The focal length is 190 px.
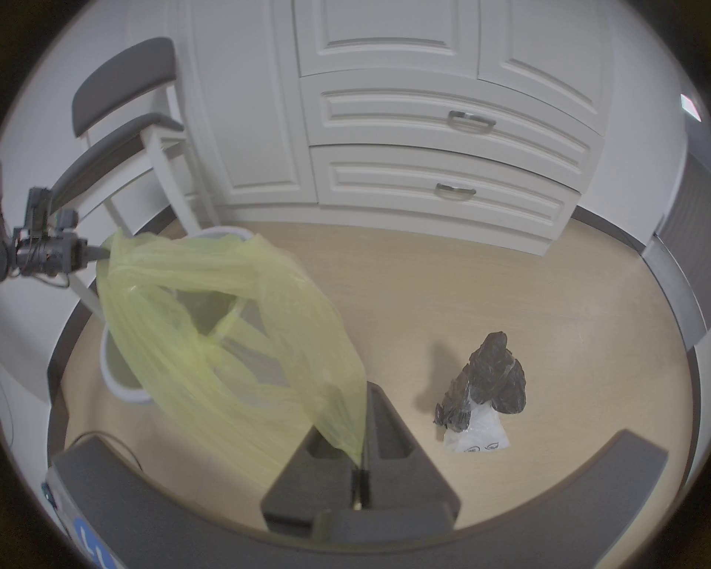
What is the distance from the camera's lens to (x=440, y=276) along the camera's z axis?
46.9 centimetres

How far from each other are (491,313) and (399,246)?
0.31 metres

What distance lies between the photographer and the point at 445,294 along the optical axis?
432 millimetres

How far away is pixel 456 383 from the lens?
22.9 centimetres

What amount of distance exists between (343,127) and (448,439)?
0.65 meters

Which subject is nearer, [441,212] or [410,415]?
[410,415]

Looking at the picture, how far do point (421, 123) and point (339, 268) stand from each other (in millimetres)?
407

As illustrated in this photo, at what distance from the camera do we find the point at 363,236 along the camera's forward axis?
593mm

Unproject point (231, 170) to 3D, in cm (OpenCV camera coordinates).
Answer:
(-42.1, -39.0, 52.5)

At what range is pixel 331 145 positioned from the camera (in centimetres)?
43.0

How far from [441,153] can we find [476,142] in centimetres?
9.1

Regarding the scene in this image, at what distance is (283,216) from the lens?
654 millimetres

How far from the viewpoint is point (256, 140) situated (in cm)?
44.1

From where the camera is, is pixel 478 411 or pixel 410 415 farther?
pixel 410 415

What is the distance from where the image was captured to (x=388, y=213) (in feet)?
1.84

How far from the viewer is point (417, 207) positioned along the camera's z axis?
0.52 metres

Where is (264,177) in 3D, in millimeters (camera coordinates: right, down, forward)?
(-293, -345, 537)

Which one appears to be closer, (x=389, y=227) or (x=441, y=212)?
(x=441, y=212)

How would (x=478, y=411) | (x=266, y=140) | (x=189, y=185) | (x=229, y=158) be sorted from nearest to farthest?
(x=478, y=411) → (x=266, y=140) → (x=229, y=158) → (x=189, y=185)

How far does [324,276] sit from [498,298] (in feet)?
1.46

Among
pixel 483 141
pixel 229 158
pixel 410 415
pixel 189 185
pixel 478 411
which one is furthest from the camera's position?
pixel 189 185

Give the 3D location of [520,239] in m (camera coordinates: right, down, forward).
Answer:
(0.532, -0.147, 0.494)

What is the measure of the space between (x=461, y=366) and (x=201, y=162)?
98.4cm
